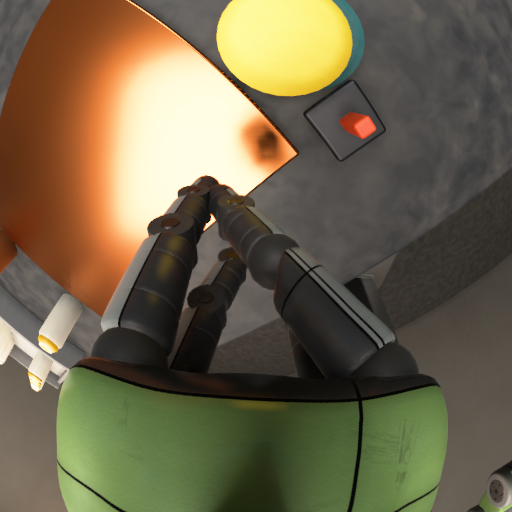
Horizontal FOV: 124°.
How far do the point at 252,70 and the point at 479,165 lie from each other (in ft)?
0.949

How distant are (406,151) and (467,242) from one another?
5.112ft

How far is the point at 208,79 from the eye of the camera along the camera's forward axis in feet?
0.536

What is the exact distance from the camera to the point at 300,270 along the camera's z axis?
6.3cm

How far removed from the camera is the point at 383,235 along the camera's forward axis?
0.262 m

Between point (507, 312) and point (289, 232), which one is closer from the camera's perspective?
point (289, 232)

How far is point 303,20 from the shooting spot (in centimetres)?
9.9

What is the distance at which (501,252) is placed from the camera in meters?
1.148

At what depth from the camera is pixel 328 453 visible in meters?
0.023

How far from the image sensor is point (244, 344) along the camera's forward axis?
6.023ft

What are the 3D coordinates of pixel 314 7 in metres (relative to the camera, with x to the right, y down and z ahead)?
(0.039, -0.165, 0.091)

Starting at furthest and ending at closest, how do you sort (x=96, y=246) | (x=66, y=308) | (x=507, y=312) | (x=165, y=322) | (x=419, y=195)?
(x=507, y=312) → (x=66, y=308) → (x=96, y=246) → (x=419, y=195) → (x=165, y=322)

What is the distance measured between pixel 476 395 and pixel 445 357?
402 millimetres

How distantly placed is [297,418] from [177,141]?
0.758 ft

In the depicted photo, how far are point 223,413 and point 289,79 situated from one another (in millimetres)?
178

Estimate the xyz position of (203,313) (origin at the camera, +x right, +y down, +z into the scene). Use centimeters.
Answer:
(-2.2, 2.4, 9.5)

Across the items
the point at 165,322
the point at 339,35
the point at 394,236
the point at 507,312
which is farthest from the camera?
the point at 507,312

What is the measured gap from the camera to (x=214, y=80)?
0.164 meters

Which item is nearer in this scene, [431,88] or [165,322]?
[165,322]

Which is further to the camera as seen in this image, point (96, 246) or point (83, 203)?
point (96, 246)

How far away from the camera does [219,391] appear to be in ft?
0.105

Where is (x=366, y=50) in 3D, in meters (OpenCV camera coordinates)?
(0.100, -0.186, 0.140)

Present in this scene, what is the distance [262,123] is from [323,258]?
175 mm
